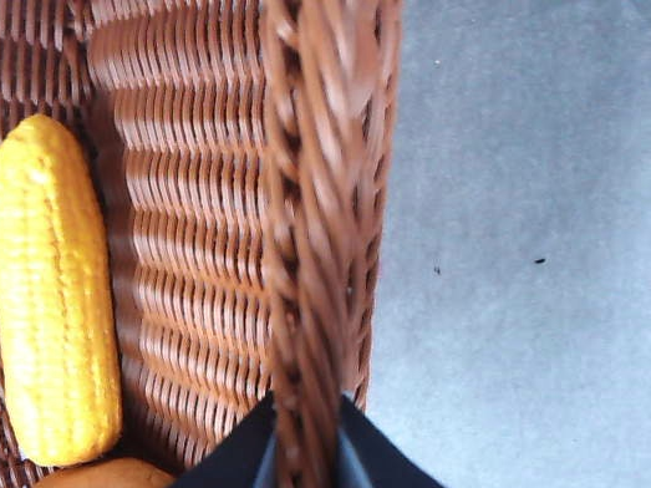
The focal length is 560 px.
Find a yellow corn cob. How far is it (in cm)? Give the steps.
Location: (51, 286)
Endpoints: (33, 116), (70, 465)
Apparent size = sqrt((70 - 33)^2 + (465 - 116)^2) = 351 px
Actual size: about 13.5 cm
Depth = focal length * actual size / apparent size = 560 * 13.5 / 351 = 21.5 cm
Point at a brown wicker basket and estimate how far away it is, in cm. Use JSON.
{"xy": [204, 250], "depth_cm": 19.5}
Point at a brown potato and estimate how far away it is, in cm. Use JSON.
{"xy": [96, 486], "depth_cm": 21.5}
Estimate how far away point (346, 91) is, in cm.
9.7
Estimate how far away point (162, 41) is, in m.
0.19
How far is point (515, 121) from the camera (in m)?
0.30
